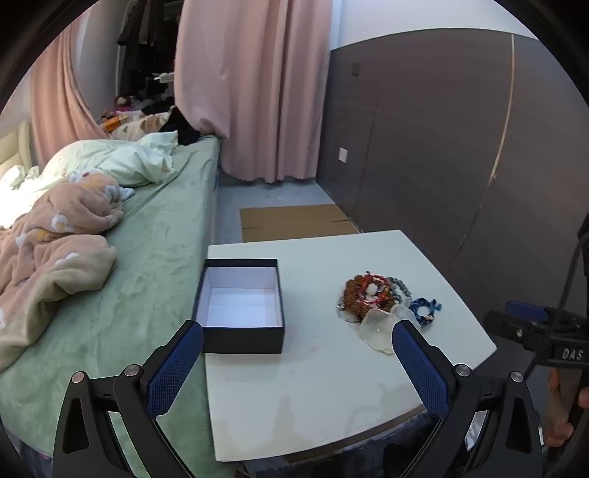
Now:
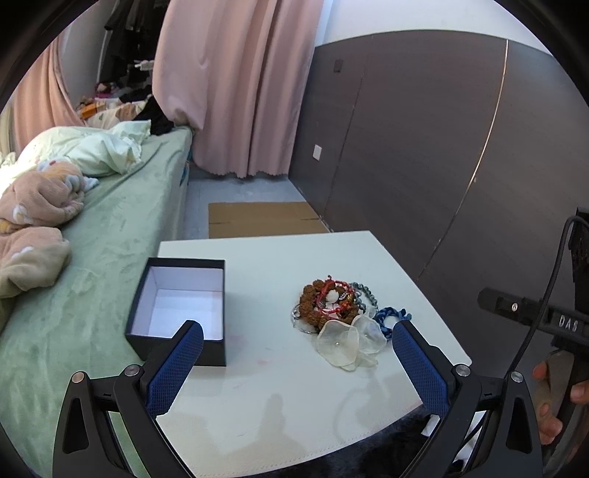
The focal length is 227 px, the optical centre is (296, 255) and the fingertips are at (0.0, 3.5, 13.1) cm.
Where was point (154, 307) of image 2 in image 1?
[209, 305]
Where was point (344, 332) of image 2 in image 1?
[384, 320]
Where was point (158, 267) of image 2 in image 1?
[214, 267]
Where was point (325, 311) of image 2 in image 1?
[366, 302]
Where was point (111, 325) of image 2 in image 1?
[167, 323]
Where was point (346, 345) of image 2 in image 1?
[386, 331]
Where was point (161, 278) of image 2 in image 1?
[216, 278]
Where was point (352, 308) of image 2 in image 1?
[389, 299]
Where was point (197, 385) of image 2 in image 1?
[255, 371]
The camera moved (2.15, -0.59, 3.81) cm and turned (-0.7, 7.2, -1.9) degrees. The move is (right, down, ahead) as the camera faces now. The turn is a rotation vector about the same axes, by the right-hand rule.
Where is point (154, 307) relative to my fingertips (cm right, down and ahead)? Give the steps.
Match in image 1: (209, 305)
Lens distortion: too large to triangulate
Depth ≈ 24.8 cm
Right of the camera ≈ -18.5 cm
Down from the camera ≈ 6.8 cm
From the fingertips = (right, down, depth) − fingertips = (-18.5, 6.8, 24.8) − (0.0, 3.5, 13.1) = (-18.5, 3.3, 11.7) cm
Would closing now pinch that exact spot? no
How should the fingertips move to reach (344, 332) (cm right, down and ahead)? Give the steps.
Match in image 1: (384, 320)
Lens distortion: too large to triangulate
Depth ≈ 25.4 cm
Right of the camera ≈ 5.7 cm
Down from the camera ≈ 9.2 cm
From the fingertips = (right, down, depth) − fingertips = (5.7, 9.2, 25.4) − (0.0, 3.5, 13.1) = (5.7, 5.7, 12.3) cm
Would closing now pinch that exact spot? no
